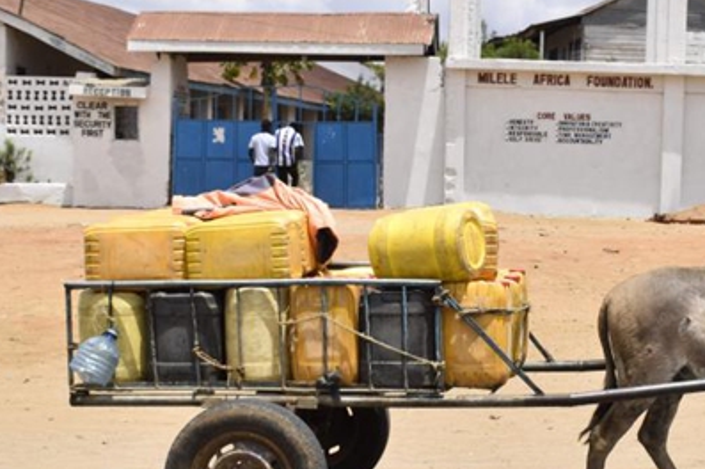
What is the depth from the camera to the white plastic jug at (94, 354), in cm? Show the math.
Opposite edges: (104, 329), (104, 387)
Actual size across the line of sight ≈ 26.7 cm
Apparent size = 387 − 329 = 58 px
Focal length ≈ 1560 px
Distance = focal length × actual size / apparent size = 1560 × 26.7 / 58 = 718.1 cm
